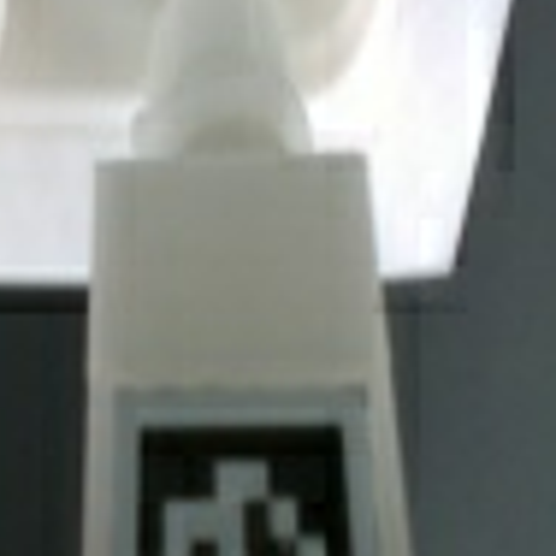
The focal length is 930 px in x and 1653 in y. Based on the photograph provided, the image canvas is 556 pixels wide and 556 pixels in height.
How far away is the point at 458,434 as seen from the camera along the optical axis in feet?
0.850

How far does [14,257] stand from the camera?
178mm

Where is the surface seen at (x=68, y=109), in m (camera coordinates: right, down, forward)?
(-0.038, -0.017, 0.170)

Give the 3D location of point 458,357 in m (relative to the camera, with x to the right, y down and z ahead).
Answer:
(0.047, 0.012, 0.248)

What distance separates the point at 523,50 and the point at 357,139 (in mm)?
52

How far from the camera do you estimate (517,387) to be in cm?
25.6

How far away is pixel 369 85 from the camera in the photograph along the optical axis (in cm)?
17.9

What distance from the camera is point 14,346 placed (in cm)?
22.4

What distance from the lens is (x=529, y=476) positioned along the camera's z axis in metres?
0.270

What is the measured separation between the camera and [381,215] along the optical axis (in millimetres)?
189

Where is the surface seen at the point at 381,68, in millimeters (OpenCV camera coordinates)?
(19, -22, 177)

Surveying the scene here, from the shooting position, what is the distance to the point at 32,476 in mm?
241

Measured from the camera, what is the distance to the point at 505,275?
24.0 centimetres

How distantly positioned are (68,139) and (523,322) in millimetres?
128
